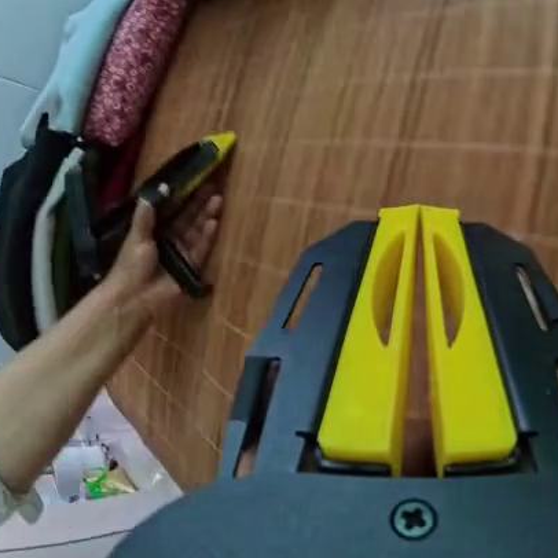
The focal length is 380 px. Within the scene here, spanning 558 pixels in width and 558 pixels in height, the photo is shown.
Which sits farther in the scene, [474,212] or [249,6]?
[249,6]

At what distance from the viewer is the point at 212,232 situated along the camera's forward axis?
1.448 ft

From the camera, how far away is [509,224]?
0.663 feet

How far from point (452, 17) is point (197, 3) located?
64.4 centimetres

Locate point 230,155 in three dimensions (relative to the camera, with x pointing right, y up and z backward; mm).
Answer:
(-63, 141, -451)

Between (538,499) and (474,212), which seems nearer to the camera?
(538,499)

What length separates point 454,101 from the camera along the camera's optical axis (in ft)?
0.775

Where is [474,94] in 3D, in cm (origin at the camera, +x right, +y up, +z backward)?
(13.1, 13.1, -22.4)

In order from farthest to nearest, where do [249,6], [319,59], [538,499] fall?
[249,6], [319,59], [538,499]

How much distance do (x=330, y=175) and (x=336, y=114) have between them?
0.190ft

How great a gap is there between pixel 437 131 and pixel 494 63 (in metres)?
0.066

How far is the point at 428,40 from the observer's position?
0.844ft

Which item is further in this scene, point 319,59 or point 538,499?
point 319,59

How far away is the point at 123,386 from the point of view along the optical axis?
707 millimetres

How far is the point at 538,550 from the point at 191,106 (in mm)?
647

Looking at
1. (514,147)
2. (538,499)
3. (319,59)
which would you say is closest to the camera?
(538,499)

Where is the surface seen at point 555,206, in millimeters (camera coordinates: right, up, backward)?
(159, 40, -180)

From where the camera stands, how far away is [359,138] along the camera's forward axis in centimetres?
30.1

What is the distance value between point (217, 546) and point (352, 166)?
0.291 m

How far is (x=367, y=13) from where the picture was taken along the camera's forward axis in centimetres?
31.0

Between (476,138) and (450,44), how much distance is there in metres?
0.091

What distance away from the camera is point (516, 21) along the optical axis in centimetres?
20.1

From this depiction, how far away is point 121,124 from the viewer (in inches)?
28.27
